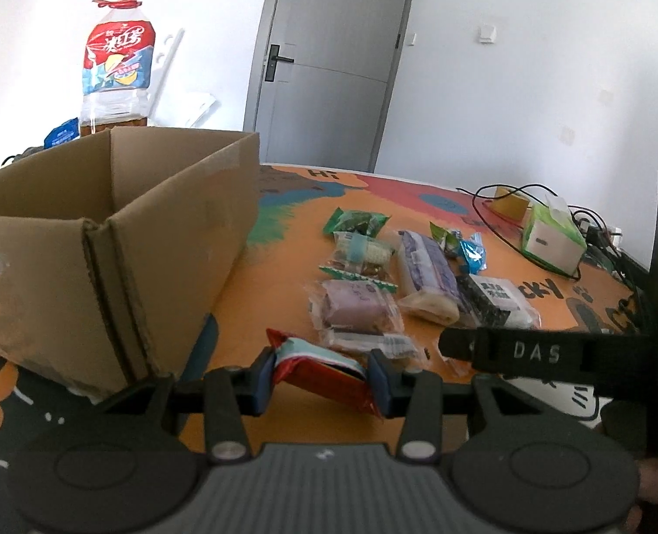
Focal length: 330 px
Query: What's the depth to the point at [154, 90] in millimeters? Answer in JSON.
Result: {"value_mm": 1369}
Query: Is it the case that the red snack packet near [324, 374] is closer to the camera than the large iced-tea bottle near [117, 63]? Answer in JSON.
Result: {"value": true}
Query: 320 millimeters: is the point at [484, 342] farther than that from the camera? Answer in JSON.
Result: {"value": false}
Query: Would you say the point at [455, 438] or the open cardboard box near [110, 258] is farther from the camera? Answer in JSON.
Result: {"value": "point at [455, 438]"}
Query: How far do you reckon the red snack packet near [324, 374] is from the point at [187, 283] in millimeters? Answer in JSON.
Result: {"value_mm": 71}
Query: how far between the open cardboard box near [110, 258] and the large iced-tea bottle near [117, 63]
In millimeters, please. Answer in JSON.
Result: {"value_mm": 406}
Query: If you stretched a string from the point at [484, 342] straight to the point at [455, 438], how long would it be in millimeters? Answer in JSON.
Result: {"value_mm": 55}
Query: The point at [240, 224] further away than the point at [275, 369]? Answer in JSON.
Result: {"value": true}
